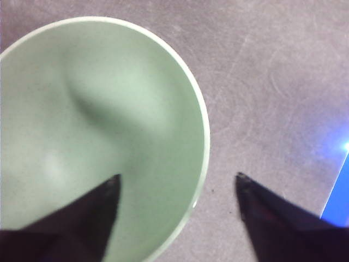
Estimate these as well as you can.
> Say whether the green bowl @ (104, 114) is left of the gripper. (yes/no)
yes
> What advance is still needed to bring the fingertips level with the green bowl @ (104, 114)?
9.9 cm
